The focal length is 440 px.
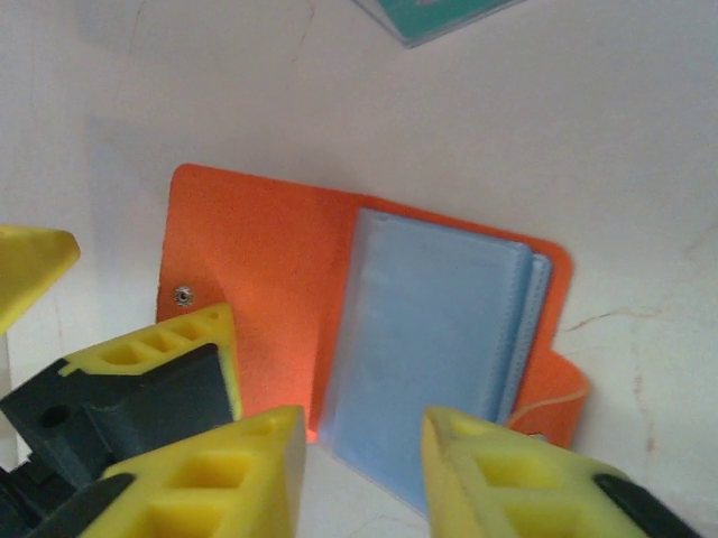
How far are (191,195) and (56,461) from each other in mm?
95

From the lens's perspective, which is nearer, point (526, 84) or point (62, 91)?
point (526, 84)

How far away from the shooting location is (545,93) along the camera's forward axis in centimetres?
12.4

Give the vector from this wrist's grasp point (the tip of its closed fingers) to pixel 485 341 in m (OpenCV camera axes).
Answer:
(0.037, -0.012, 0.036)

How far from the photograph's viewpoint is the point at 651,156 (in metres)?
0.109

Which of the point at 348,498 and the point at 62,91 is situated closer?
the point at 348,498

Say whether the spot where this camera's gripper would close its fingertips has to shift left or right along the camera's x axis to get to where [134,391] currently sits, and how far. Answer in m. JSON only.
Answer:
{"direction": "left", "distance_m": 0.055}

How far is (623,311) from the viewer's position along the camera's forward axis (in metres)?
0.115

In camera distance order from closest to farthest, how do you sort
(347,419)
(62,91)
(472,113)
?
(472,113)
(347,419)
(62,91)

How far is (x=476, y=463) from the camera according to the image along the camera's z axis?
6.9 cm

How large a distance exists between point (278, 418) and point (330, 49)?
0.146 meters

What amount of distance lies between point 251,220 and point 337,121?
52 mm

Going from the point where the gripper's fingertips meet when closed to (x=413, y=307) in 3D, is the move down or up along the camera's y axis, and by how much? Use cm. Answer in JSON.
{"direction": "up", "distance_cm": 2.1}

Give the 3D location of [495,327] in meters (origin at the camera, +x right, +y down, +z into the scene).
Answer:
(0.040, 0.017, 0.128)

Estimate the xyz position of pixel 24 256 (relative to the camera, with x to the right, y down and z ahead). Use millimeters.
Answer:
(-143, -6, 187)

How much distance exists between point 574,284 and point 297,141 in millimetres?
124

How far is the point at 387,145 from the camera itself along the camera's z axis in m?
0.159

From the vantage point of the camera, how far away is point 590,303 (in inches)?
4.73

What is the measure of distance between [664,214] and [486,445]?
7.8cm

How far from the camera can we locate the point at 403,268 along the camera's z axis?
0.490 ft

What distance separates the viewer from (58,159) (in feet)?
1.245

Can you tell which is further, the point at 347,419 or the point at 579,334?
the point at 347,419

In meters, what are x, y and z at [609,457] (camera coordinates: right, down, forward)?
(0.069, 0.052, 0.119)

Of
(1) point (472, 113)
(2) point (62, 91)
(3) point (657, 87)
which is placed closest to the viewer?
(3) point (657, 87)

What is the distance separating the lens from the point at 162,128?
26.1cm

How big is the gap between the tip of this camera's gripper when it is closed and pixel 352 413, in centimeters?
7.5

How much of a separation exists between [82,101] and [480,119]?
332 mm
